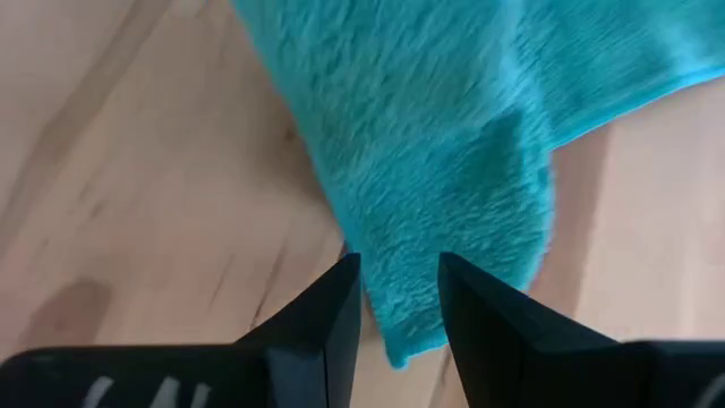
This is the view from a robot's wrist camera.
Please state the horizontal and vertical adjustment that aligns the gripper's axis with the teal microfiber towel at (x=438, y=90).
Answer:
Move 1.7 cm to the right and 4.8 cm up.
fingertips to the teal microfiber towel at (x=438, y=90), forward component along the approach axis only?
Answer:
The teal microfiber towel at (x=438, y=90): 4.8 cm.
